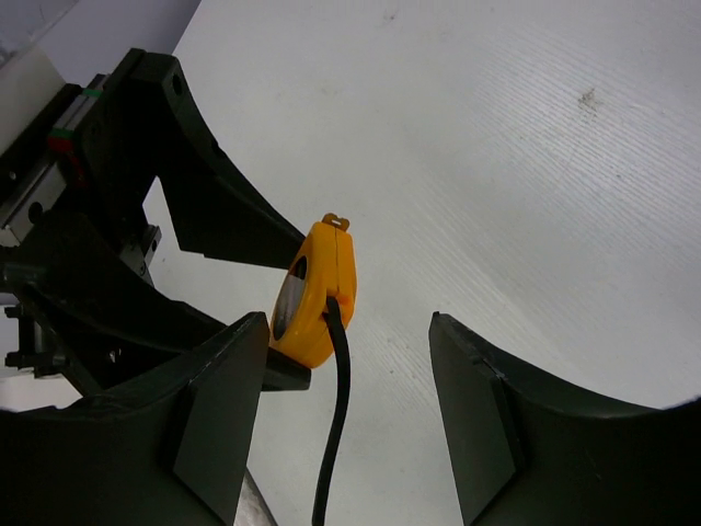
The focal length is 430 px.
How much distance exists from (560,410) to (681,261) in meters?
0.259

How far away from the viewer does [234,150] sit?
48.8 cm

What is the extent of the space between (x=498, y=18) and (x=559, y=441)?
1.186ft

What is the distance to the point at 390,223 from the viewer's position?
368 mm

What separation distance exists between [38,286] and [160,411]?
2.32 inches

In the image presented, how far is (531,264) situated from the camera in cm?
30.3

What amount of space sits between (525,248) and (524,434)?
261 millimetres

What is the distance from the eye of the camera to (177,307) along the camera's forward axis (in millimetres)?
146

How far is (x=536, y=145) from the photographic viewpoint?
30.9 centimetres

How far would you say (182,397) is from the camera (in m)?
0.079

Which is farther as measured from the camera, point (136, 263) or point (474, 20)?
point (474, 20)

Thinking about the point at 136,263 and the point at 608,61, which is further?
the point at 608,61

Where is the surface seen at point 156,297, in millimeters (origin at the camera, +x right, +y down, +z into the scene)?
(-62, 12, 140)

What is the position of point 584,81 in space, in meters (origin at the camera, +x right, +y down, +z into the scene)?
(0.165, -0.124, 0.296)

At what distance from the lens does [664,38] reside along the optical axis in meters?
0.272

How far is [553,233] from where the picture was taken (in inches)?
11.70

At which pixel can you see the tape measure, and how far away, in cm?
(318, 290), 17.0 cm

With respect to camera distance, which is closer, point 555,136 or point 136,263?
point 136,263
